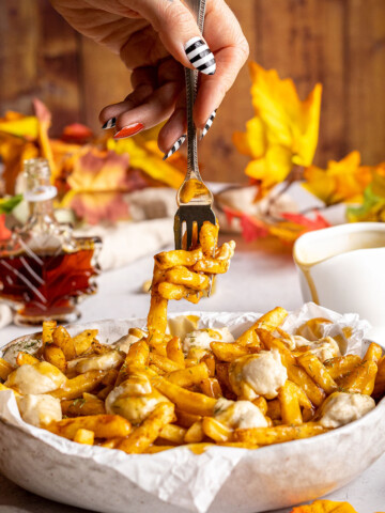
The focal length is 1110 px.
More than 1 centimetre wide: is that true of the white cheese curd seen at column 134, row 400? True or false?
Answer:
true
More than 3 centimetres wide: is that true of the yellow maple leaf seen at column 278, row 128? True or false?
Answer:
true
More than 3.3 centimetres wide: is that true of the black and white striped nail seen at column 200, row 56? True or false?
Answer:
false
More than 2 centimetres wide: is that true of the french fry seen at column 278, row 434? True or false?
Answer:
false
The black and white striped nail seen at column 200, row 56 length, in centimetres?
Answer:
That's around 2.7 centimetres.
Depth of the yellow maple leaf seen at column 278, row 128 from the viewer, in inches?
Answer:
It's about 38.5 inches away.
